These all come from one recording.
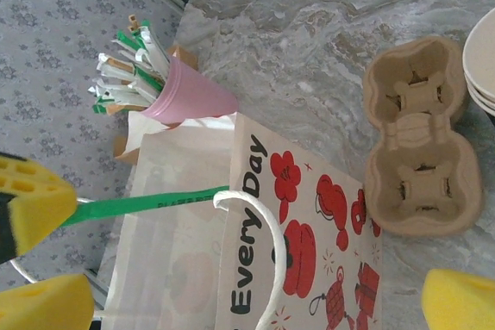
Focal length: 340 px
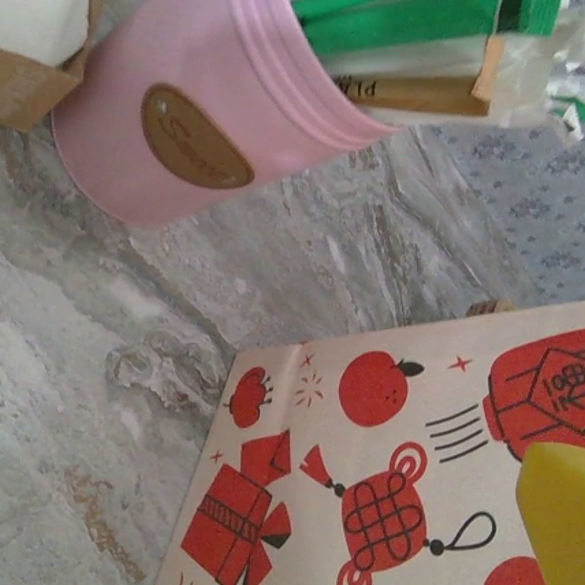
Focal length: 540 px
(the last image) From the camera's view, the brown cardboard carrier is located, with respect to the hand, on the left.
